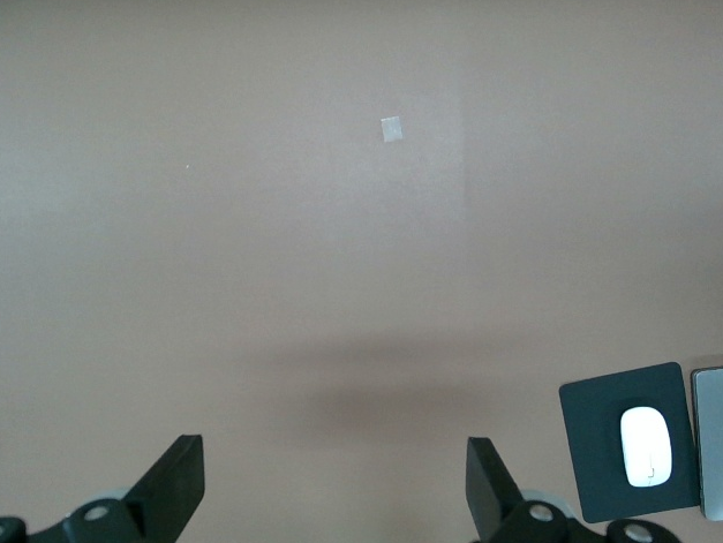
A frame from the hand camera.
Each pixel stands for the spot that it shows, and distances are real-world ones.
Distance of point <669, 299> relative to point <358, 313>? Reply in plain English. About 41.2 cm.
Straight-line distance, point <381, 136> to point <190, 246>? Reply in plain English. Approximately 29.8 cm.
Give me the depth of point <24, 370>. Reply in plain English. Looks like 65.2 cm.
What distance separates point <127, 521> from the camera? Reply in plain English. Estimated at 10.3 cm.
Along the viewing direction, how far away is point <381, 136>? Reply in plain English. About 58.6 cm.
What's the distance from my viewpoint to point <358, 313>? Reply in plain English. It's 61.1 cm away.
What distance separates point <59, 87> from the camera? Reply in plain English. 60.7 cm or so.
